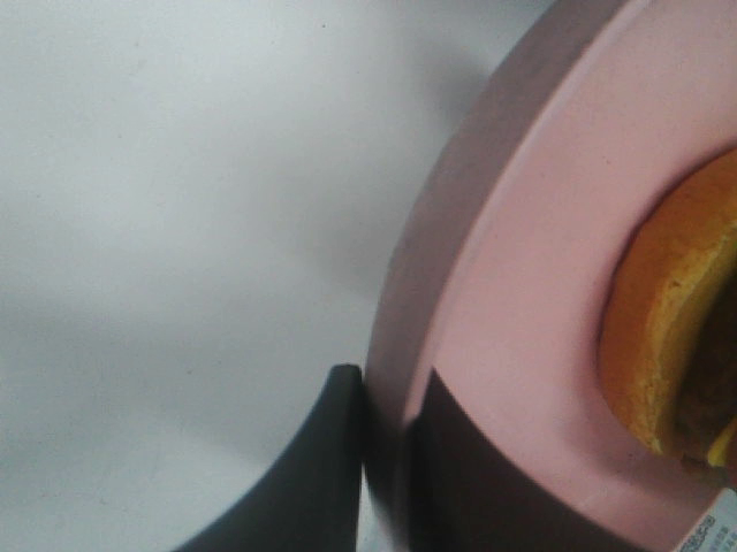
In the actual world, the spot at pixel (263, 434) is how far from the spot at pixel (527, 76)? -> 0.221 m
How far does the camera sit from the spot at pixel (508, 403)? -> 0.144 m
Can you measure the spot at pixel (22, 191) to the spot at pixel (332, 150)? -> 0.106 m
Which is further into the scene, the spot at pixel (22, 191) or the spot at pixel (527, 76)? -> the spot at pixel (22, 191)
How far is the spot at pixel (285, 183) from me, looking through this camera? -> 0.222 m
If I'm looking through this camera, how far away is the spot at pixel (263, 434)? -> 0.264 m
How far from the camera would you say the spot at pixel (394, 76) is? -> 0.233 m
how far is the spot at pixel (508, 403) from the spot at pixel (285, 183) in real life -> 0.121 m
